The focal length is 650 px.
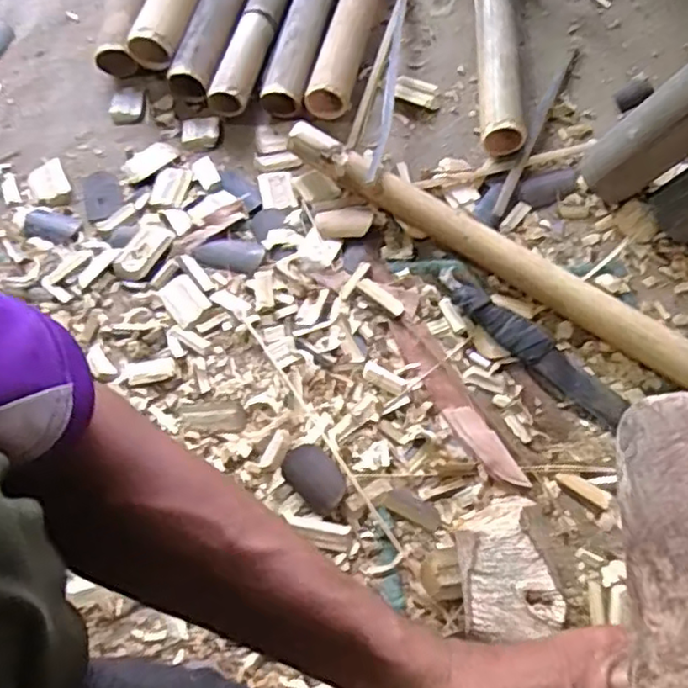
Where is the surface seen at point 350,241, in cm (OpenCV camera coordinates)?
(0.8, -11.1, 68.2)

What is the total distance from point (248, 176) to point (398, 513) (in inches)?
15.95

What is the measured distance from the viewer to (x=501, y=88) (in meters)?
0.699

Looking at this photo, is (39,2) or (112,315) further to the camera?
(39,2)

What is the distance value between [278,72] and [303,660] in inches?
23.94

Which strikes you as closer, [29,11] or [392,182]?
[392,182]

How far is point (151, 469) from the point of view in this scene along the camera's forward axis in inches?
13.17

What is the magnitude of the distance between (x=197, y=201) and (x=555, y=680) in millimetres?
579

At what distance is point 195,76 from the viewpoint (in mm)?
735

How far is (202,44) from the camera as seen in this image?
754 millimetres

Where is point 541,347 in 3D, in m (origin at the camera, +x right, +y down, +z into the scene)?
(0.189, 0.002, 0.608)

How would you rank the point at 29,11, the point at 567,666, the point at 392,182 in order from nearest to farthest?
the point at 567,666
the point at 392,182
the point at 29,11

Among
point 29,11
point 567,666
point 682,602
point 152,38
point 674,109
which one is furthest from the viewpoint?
point 29,11

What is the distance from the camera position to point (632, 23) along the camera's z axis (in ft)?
2.573

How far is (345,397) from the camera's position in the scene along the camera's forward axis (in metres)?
0.620

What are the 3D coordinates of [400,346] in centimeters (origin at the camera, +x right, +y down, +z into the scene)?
(5.7, 0.1, 63.6)

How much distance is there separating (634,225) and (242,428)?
455 mm

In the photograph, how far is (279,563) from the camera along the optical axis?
336mm

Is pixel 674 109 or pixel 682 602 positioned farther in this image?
pixel 674 109

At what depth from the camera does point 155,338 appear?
66.0 cm

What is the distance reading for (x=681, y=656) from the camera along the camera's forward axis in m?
0.212

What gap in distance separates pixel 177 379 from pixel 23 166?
340mm

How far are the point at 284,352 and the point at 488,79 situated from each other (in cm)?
39.5
